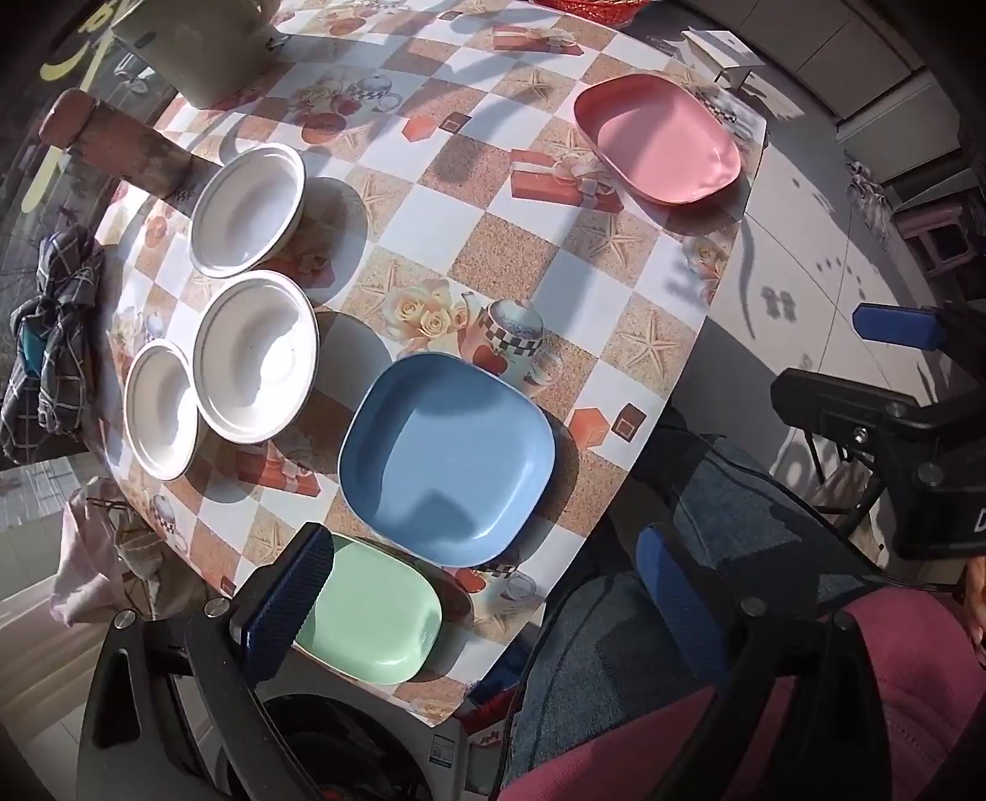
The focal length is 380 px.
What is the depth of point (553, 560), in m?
0.286
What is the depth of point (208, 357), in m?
0.253
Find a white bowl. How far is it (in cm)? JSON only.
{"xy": [254, 352], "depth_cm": 28.4}
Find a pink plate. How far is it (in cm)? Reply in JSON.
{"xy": [645, 126], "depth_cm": 24.8}
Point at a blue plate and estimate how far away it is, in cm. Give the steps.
Position in the image: (447, 460)
Edge pixels: (357, 409), (532, 510)
Size in pixels = √((532 - 357)² + (510 - 409)²) = 202 px
Actual size ≈ 14.8 cm
Depth = focal length × actual size / size in pixels = 380 × 14.8 / 202 = 27.8 cm
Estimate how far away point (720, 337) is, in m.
0.801
